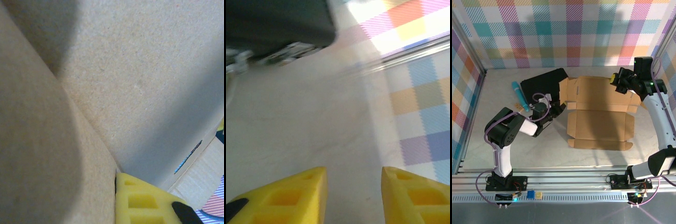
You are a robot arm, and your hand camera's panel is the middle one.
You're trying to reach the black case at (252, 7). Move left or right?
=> left
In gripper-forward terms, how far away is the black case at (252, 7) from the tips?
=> 3.9 centimeters
